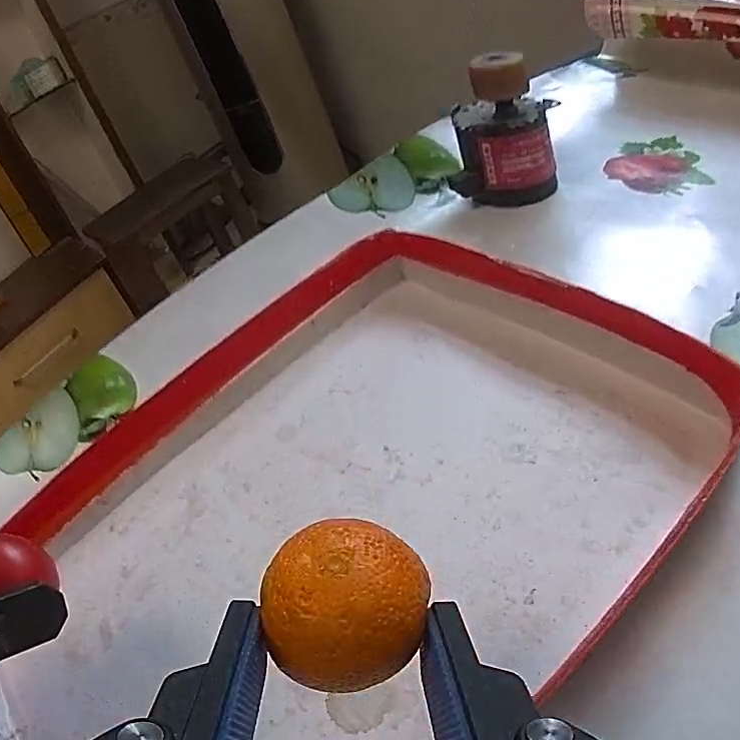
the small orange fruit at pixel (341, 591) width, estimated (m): 0.032
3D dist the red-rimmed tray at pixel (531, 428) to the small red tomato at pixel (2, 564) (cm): 19.4
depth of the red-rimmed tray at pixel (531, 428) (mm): 229
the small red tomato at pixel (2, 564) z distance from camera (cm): 17.2
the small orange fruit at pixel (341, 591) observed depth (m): 0.107
